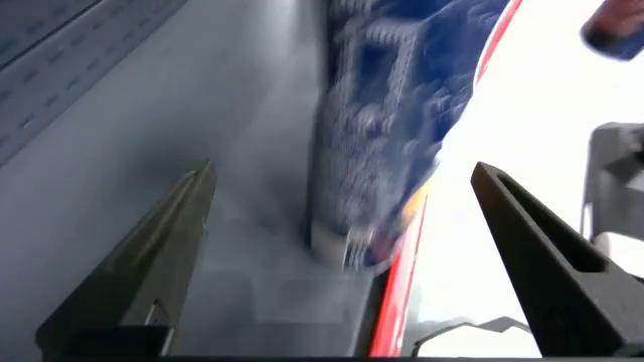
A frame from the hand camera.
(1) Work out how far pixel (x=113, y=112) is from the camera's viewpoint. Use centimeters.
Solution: About 29.4 centimeters
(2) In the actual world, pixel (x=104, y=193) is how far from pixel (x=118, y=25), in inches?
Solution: About 7.0 inches
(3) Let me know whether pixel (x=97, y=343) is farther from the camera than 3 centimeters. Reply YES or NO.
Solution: YES
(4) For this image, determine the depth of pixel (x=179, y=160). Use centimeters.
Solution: About 26.6 centimeters
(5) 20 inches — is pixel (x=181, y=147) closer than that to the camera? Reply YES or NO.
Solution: YES
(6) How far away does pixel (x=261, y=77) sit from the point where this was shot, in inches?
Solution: About 12.5 inches
